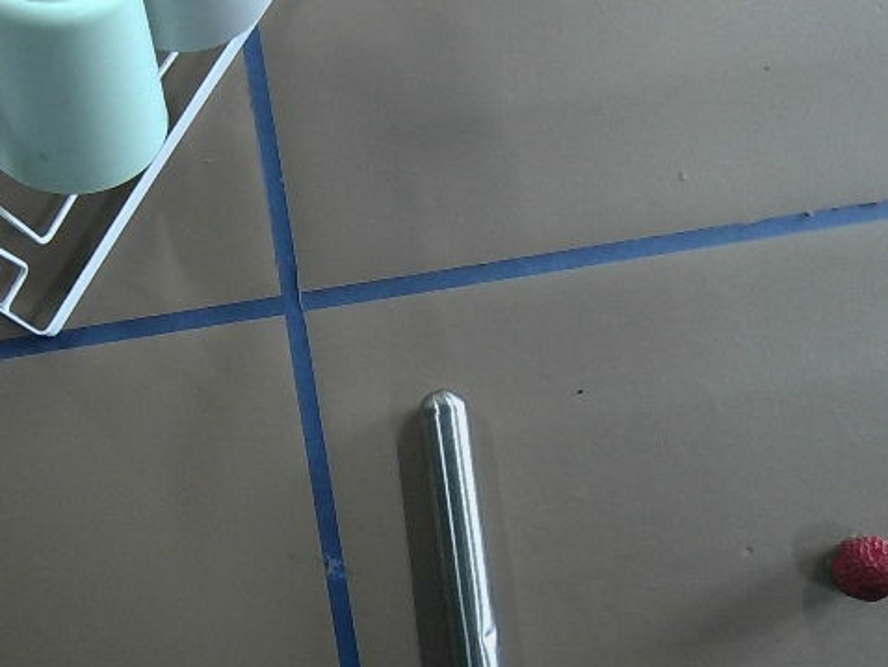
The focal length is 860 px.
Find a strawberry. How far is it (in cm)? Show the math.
Position in the image: (870, 571)
Opposite edges: (869, 537), (869, 601)
Size in pixels = 601 - 537 = 64 px
Real size ≈ 3.0 cm
Distance from the camera = focal length * real size / size in pixels = 860 * 3.0 / 64 = 40.3 cm
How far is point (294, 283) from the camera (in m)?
0.43
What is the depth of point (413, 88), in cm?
43.8
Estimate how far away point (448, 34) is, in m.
0.44
